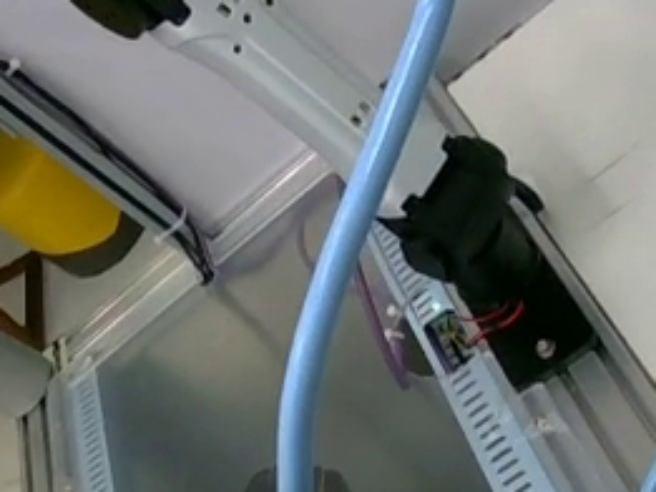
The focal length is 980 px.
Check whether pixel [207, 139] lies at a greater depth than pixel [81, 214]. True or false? False.
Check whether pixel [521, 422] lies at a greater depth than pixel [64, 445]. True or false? False.
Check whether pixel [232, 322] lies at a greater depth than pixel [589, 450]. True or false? True.
